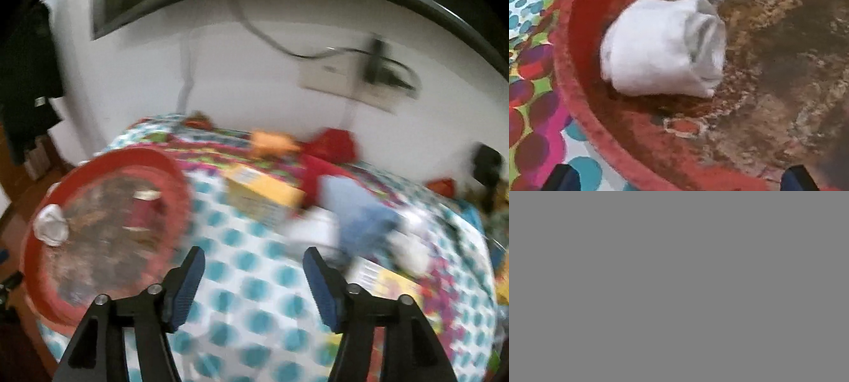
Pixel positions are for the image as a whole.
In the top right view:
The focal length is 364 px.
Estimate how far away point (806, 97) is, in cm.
20.6
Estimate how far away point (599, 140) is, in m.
0.157
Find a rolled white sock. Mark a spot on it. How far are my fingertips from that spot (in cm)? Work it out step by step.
Where the fingertips would meet: pixel (677, 165), depth ≈ 13.1 cm
Rolled white sock: pixel (664, 52), depth ≈ 17.9 cm
Ahead = object depth − fingertip depth = 17.9 − 13.1 = 4.8 cm
Right of the fingertips ≈ -0.7 cm
Down from the fingertips ≈ -4.4 cm
Total distance = √(ahead² + right² + down²) = √(4.8² + (-0.7)² + (-4.4)²) = 6.5 cm
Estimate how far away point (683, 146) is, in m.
0.195
